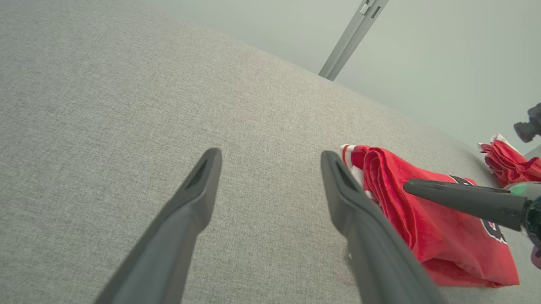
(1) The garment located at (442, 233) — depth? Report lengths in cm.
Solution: 22.1 centimetres.
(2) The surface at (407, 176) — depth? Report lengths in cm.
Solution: 25.1 centimetres.
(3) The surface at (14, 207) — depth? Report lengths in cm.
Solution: 15.0 centimetres.
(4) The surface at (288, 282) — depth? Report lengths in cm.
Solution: 19.8 centimetres.
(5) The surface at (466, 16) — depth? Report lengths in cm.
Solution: 68.4 centimetres.
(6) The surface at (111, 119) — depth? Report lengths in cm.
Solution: 21.3 centimetres.
